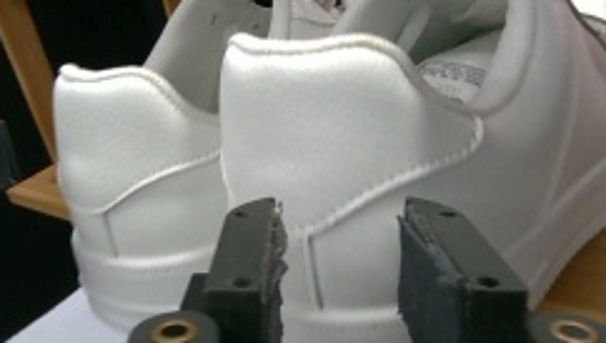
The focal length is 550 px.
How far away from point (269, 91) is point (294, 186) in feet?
0.068

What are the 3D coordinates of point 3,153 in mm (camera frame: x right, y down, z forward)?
(-90, -5, 161)

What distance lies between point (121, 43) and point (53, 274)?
1.982ft

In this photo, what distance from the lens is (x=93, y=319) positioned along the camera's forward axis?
524 mm

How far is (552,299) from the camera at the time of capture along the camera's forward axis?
0.192 meters

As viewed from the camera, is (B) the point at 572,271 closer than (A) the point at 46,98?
Yes

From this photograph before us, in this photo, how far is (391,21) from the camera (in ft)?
0.662

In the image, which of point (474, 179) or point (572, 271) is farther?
point (572, 271)

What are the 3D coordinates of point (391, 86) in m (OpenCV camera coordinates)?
(0.017, -0.016, 0.106)

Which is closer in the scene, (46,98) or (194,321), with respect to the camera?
(194,321)

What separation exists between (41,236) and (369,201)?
51.56 inches

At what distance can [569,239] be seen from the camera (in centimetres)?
18.6

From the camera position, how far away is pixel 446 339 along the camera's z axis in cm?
7.3

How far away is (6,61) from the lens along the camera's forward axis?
1.178 meters

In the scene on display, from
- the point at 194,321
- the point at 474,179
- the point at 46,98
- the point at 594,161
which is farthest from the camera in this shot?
the point at 46,98

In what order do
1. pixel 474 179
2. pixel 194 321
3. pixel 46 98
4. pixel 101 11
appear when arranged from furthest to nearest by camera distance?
pixel 101 11 > pixel 46 98 > pixel 474 179 > pixel 194 321

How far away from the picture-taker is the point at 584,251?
0.692ft

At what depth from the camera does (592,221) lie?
201 mm

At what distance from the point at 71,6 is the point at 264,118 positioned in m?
1.335

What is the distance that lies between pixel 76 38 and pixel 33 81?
3.451ft

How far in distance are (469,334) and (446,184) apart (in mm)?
59

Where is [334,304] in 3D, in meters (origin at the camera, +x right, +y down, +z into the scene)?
(0.007, 0.032, 0.129)

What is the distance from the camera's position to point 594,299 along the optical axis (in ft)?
0.615
